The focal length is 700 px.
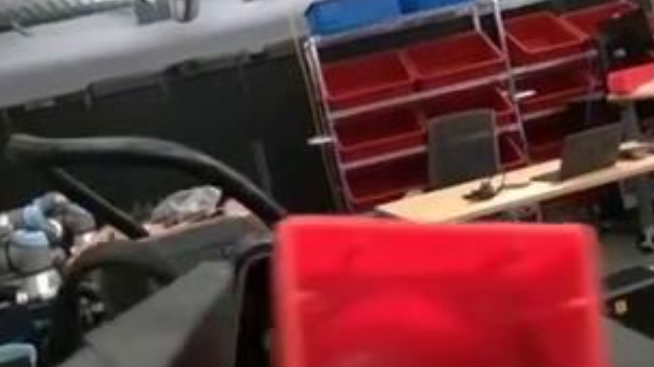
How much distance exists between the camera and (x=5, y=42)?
5.16m

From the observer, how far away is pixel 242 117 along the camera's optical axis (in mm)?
4918

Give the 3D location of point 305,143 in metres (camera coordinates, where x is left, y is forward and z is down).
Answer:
(0.163, 4.966, -0.286)

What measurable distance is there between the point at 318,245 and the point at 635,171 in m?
3.39

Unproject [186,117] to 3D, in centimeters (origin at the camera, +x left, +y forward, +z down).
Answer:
(99.8, 487.8, -46.6)

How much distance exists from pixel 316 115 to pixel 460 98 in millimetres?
970

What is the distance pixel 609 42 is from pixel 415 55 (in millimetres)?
1257

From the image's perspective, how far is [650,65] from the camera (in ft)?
14.65

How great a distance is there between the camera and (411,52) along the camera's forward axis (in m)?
4.70

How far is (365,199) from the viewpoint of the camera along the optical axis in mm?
4529

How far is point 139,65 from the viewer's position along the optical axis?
5258 millimetres

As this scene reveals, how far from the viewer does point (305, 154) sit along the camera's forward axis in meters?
4.95

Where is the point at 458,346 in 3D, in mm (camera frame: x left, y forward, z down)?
(-14, 74, 17)

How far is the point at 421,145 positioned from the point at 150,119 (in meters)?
1.90

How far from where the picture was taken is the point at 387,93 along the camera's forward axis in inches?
179.96

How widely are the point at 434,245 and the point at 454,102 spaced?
15.440 feet

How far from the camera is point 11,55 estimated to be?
5161 millimetres
